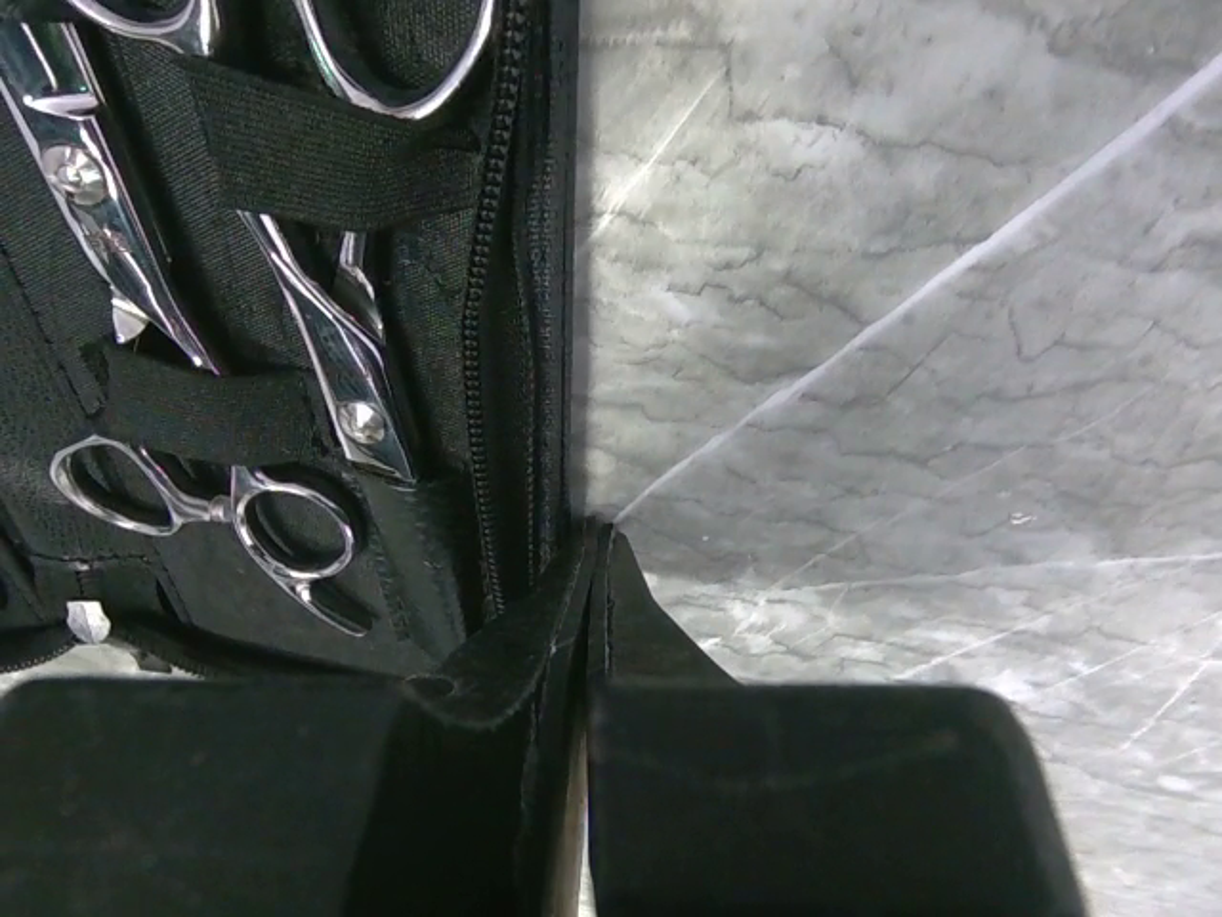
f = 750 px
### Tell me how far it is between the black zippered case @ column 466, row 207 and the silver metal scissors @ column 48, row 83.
Straight line: 5 cm.

